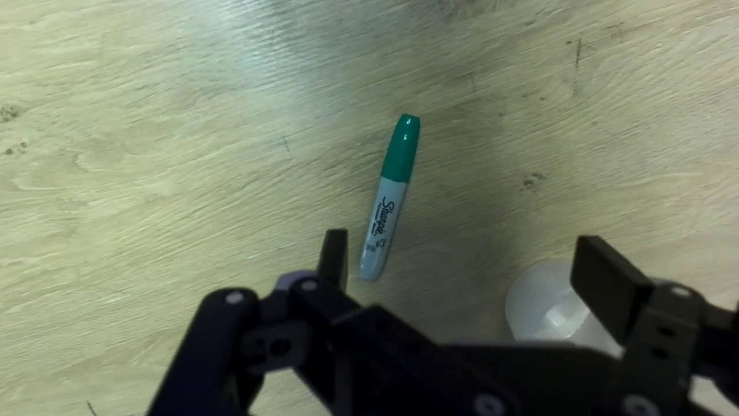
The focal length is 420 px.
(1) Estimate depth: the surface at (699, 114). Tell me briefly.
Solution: 0.365 m from the camera.
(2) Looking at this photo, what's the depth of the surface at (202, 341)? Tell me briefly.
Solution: That's 0.093 m.
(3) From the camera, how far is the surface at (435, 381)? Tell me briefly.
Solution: The surface at (435, 381) sits about 0.074 m away.
